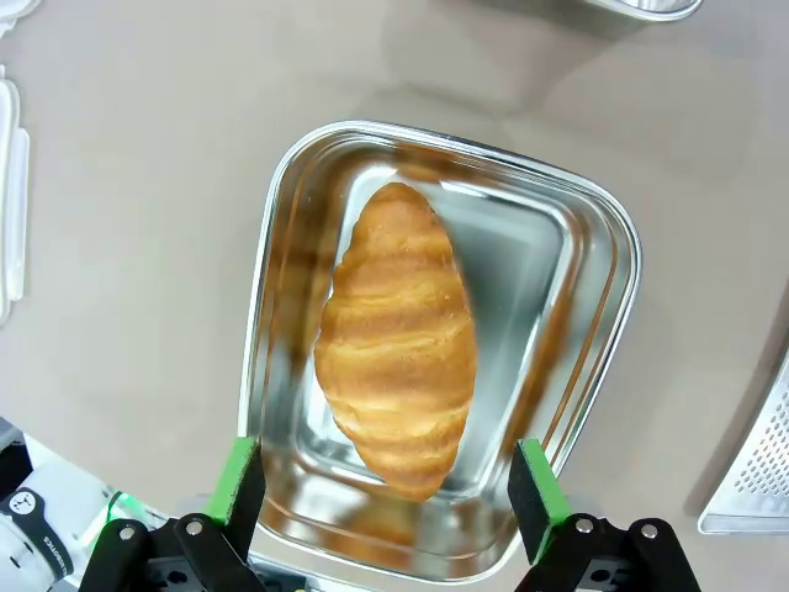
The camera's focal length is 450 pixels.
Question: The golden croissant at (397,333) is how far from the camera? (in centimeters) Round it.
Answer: 17 centimeters.

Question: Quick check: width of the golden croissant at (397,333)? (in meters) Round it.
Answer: 0.06 meters.

